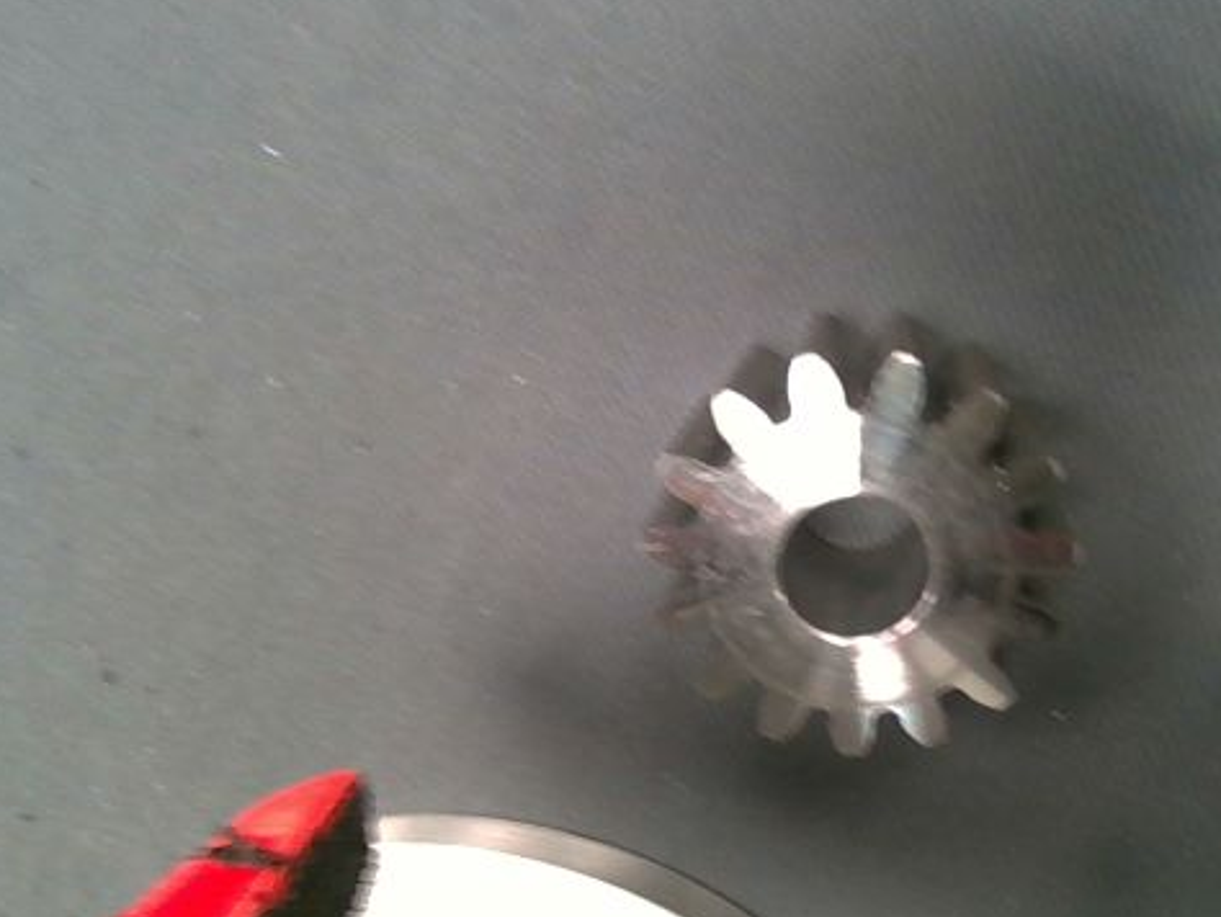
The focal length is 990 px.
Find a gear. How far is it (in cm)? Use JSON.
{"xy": [856, 547], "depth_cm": 10.9}
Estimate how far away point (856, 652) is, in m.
0.097
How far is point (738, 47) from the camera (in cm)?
10.0
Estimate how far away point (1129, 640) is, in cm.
11.8
